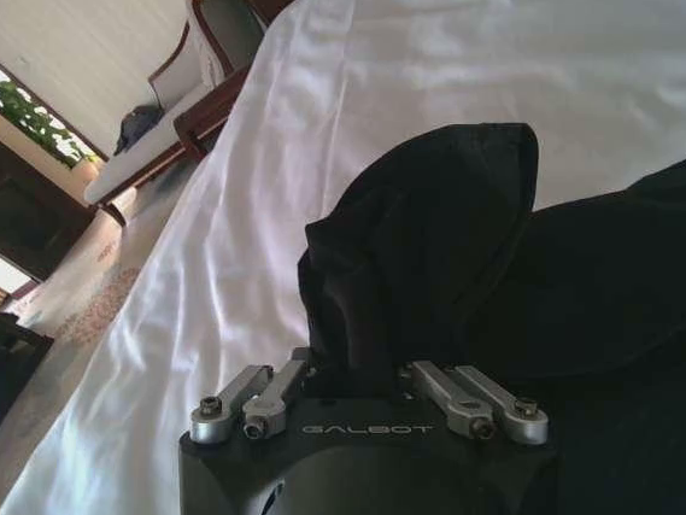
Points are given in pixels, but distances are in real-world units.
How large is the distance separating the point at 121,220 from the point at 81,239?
106.9 centimetres

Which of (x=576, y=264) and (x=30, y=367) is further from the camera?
(x=30, y=367)

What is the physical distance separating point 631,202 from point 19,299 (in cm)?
521.9

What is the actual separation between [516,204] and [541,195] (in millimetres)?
113

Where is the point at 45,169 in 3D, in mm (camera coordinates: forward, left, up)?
(4534, 2947, 872)

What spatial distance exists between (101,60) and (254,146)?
3.580 metres

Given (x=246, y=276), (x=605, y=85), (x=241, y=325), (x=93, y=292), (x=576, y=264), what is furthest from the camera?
(x=93, y=292)

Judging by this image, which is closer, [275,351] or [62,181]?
[275,351]

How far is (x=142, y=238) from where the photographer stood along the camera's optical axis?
3176 mm

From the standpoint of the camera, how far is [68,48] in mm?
3491

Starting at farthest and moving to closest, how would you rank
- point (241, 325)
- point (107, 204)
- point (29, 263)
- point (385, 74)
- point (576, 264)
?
point (29, 263)
point (107, 204)
point (385, 74)
point (241, 325)
point (576, 264)

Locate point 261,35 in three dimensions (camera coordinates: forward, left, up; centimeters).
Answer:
(307.0, 54.2, 147.0)

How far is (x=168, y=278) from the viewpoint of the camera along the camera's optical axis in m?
0.564

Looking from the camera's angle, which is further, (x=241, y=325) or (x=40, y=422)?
(x=40, y=422)

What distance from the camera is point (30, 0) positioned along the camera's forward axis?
128.53 inches

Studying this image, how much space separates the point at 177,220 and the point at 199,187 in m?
0.072

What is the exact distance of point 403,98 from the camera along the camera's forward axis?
1.637 ft

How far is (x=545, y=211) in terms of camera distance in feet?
0.877

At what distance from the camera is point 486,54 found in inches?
17.46

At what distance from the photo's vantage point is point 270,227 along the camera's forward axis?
1.627 feet

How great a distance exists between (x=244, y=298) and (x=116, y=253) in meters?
3.248

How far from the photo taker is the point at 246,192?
60.3cm

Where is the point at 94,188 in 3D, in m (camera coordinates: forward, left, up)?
(3.527, 1.899, 0.526)
